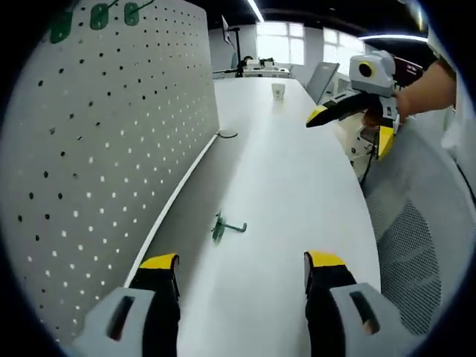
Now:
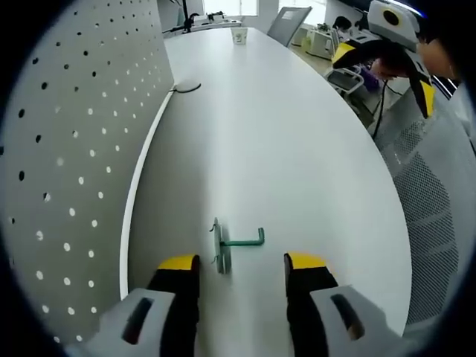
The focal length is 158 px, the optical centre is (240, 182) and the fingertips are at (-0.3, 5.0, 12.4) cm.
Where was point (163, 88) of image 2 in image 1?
[210, 130]
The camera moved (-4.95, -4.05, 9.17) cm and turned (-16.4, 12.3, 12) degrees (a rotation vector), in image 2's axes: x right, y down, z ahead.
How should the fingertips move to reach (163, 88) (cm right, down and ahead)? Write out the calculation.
Match in image 1: (210, 130)
Lens distortion: too large to triangulate
Depth ≈ 21.5 cm
Right of the camera ≈ -13.4 cm
Down from the camera ≈ -16.4 cm
From the fingertips = (right, down, depth) − fingertips = (-13.4, -16.4, 21.5) − (-0.3, 5.0, 12.4) = (-13.1, -21.4, 9.1) cm
Between the fingers? no
